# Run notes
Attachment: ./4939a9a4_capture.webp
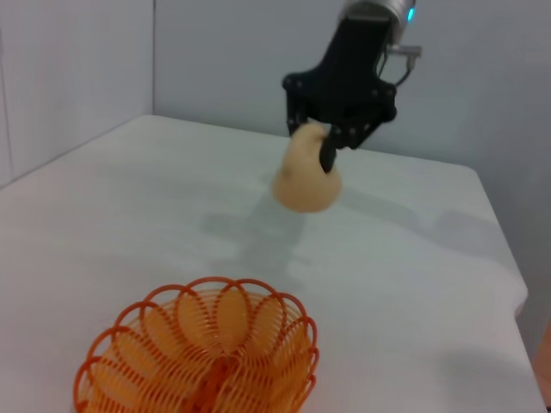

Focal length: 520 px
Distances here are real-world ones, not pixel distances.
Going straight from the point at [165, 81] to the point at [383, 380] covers 69.8 centimetres.
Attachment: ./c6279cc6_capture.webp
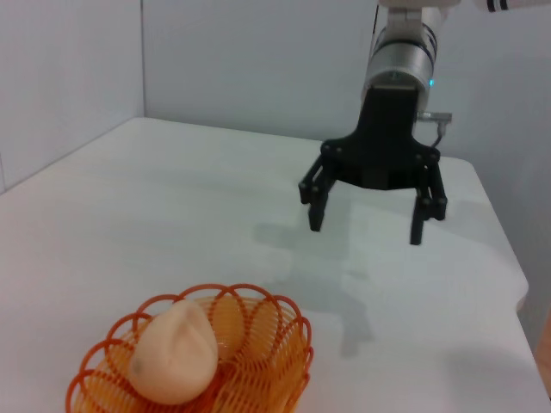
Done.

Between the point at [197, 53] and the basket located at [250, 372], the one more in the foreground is the basket located at [250, 372].
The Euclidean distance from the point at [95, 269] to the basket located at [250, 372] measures 20.5 centimetres.
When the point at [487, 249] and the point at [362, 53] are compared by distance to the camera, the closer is the point at [487, 249].
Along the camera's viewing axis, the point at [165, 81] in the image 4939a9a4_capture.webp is 93.2 centimetres out.
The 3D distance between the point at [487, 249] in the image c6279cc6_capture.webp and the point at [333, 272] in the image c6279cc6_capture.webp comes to 19.9 centimetres.
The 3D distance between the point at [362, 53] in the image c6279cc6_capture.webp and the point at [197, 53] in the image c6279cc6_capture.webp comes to 27.6 centimetres.
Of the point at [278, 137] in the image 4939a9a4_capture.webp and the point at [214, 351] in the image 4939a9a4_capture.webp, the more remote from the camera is the point at [278, 137] in the image 4939a9a4_capture.webp.
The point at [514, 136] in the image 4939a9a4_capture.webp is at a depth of 83.5 centimetres.
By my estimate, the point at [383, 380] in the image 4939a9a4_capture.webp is 39.6 centimetres from the camera.
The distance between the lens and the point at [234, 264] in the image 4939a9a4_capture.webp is 51.8 centimetres.
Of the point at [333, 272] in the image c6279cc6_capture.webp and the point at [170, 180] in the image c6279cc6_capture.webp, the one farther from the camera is the point at [170, 180] in the image c6279cc6_capture.webp.
